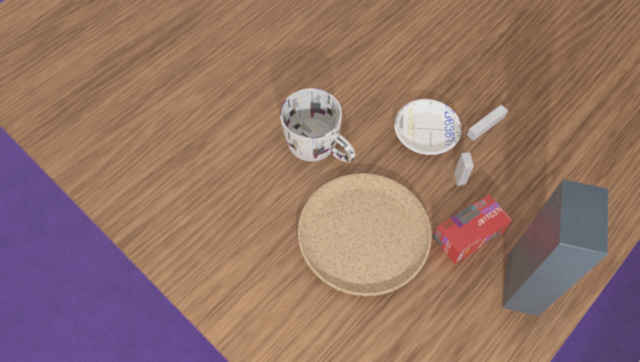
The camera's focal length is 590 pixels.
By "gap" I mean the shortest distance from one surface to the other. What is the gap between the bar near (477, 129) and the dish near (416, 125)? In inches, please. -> 0.4 inches
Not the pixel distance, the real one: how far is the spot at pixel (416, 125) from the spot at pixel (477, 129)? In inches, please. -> 3.2 inches
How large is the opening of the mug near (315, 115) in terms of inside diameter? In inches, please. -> 3.0 inches
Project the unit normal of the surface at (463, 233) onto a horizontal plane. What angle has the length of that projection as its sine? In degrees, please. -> 0°
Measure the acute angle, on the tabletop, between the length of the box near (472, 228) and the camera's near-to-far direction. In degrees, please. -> 57°
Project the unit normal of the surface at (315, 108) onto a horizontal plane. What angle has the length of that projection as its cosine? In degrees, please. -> 7°
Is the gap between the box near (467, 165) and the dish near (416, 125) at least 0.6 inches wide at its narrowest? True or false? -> True
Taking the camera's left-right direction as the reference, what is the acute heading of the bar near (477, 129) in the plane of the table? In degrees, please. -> 39°
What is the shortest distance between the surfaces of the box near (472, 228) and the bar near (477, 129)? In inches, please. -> 4.0 inches
